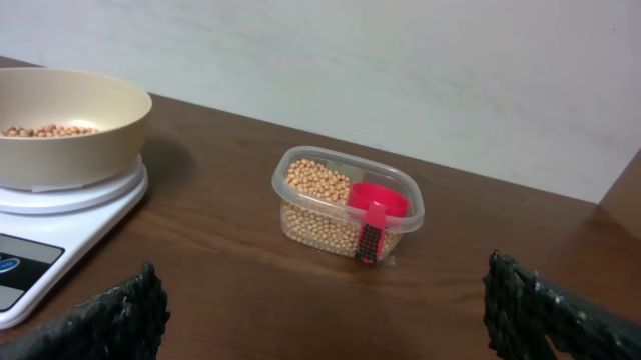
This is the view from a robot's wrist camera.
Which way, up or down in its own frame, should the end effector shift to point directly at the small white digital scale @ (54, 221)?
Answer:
down
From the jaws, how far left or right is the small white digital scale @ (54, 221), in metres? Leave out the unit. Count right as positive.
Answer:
-0.228
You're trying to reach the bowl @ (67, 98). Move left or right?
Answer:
left
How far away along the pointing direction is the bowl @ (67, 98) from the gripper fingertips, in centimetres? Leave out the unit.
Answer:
28.6
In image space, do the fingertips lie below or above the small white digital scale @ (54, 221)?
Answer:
below
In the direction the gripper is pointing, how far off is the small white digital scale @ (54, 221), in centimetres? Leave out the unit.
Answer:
16.4
